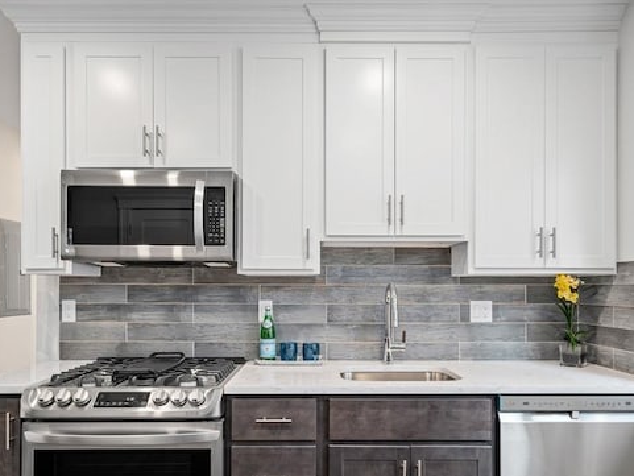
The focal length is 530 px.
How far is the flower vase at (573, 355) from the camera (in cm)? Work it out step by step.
Endpoints: (558, 353), (585, 353)
Real span ≈ 13.3 cm
Apparent span = 585 − 558 = 27 px
Distance = focal length × real span ÷ apparent span = 530 × 13.3 ÷ 27 = 261.1 cm
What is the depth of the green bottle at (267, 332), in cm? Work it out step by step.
Endpoints: (267, 305), (267, 360)
Real span ≈ 27.9 cm
Apparent span = 360 − 305 = 55 px
Distance = focal length × real span ÷ apparent span = 530 × 27.9 ÷ 55 = 268.9 cm
